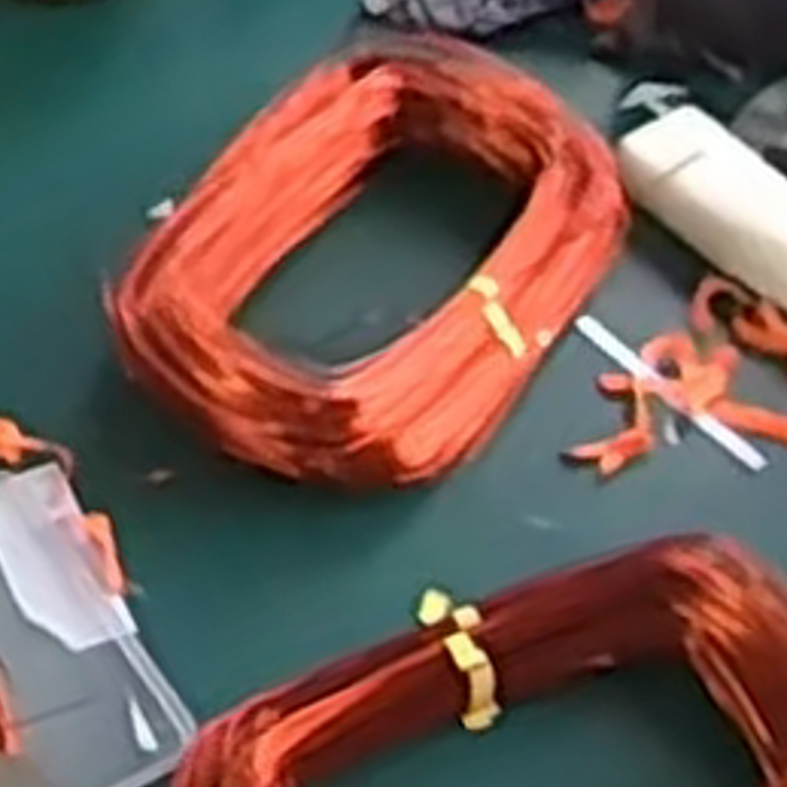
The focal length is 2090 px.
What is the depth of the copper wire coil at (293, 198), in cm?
68.5
